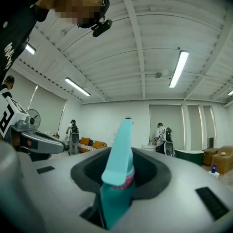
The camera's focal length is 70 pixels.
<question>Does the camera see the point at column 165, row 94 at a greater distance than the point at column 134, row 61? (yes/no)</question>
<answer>yes</answer>
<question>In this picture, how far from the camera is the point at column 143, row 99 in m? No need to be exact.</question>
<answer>approx. 2.7 m</answer>
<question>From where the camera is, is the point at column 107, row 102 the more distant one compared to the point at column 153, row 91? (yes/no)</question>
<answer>yes</answer>
